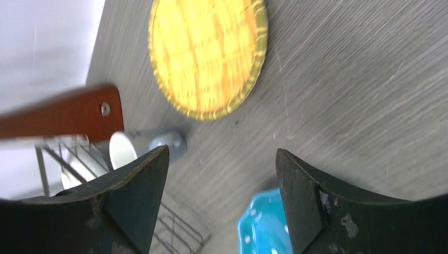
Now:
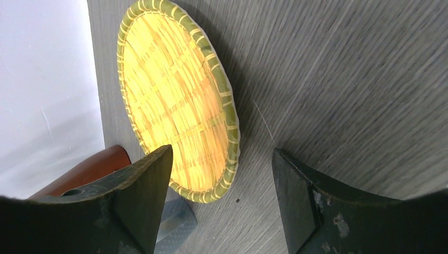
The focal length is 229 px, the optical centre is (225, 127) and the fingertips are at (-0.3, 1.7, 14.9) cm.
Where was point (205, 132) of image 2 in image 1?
[227, 63]
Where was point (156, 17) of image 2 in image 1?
out of view
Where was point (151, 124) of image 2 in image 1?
[171, 56]
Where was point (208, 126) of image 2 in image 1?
[233, 57]
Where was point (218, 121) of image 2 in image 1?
[245, 53]
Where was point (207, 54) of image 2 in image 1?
[255, 1]
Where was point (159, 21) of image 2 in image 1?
out of view
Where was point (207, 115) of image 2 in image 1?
[235, 49]
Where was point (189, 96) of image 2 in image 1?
[221, 34]
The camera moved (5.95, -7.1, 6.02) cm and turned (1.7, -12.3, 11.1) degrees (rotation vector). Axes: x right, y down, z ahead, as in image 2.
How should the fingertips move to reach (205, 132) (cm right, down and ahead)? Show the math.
Same point in image 1: (227, 63)
Lens distortion: small
Without the rotation = (227, 63) rotated by (-1.7, 12.3, -11.1) degrees = (264, 65)
Shift in y = 65 - 132 = -67 px
Pixels from centre = 65 - 127 = -62 px
Depth = (focal length × move down - pixels from centre × move ahead) / shift = (229 × (-7.1) - (-62) × 6.02) / (-67) = (-1625.9 - (-373.24)) / (-67) = -1252.66 / (-67) = 18.7 cm
Right of the camera = (x - centre x) × depth / focal length = (205 - 225) × 18.7 / 229 = -1.6 cm
Down from the camera = (y - centre y) × depth / focal length = (132 - 127) × 18.7 / 229 = 0.4 cm
From the fingertips = (right, down, depth) - fingertips = (-1.6, 0.4, 18.7) - (-0.3, 1.7, 14.9) = (-1.3, -1.3, 3.8) cm
If I closed now, would that point be between the fingertips? no
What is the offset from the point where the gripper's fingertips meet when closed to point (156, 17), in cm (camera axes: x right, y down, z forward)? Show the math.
Same point in image 1: out of view, so can't triangulate
Estimated depth ≈ 17.1 cm
Right of the camera = (x - centre x) × depth / focal length = (156 - 225) × 17.1 / 229 = -5.2 cm
Down from the camera = (y - centre y) × depth / focal length = (17 - 127) × 17.1 / 229 = -8.2 cm
From the fingertips = (right, down, depth) - fingertips = (-5.2, -8.2, 17.1) - (-0.3, 1.7, 14.9) = (-4.9, -9.9, 2.2) cm
If I closed now, would that point be between the fingertips? no
